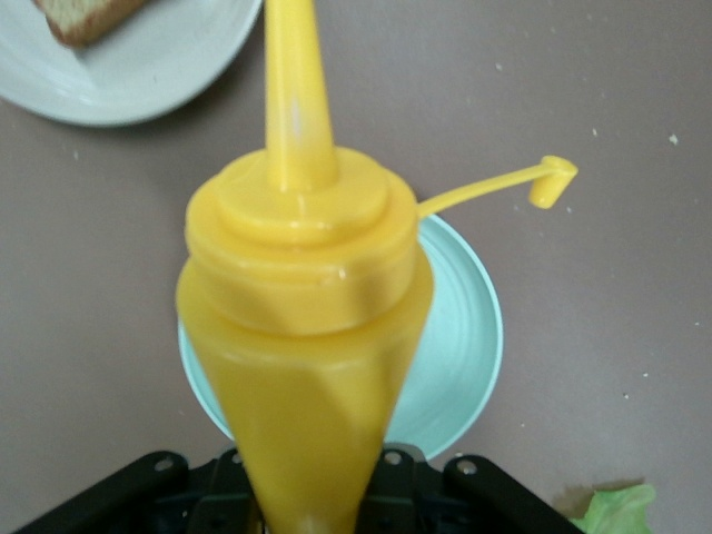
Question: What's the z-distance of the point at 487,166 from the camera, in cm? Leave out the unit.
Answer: 25.8

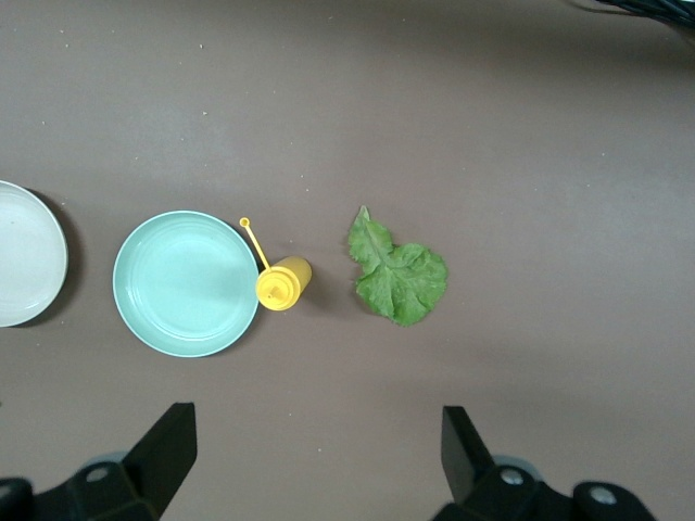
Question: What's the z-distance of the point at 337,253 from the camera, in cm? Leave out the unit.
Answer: 58.3

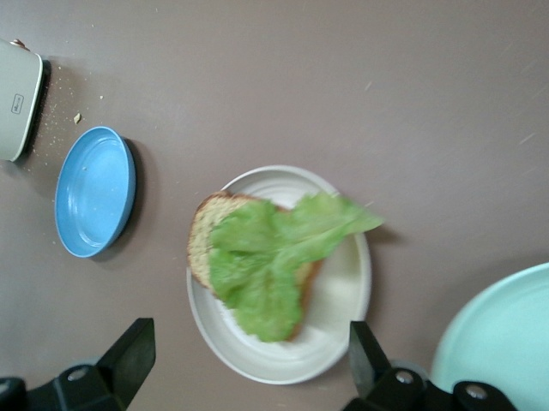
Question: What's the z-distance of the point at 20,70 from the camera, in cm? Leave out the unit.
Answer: 63.2

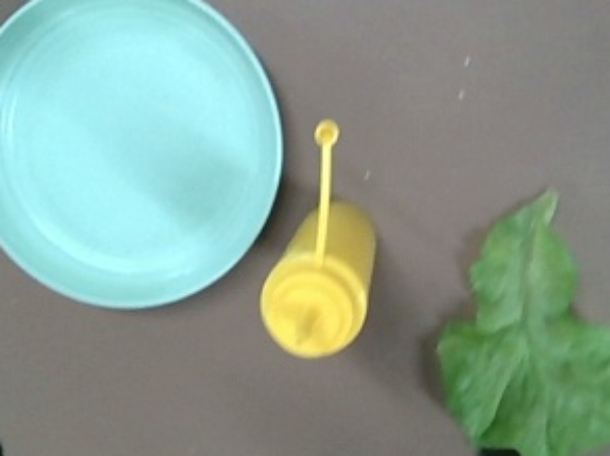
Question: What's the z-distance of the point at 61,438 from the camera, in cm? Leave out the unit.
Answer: 55.1

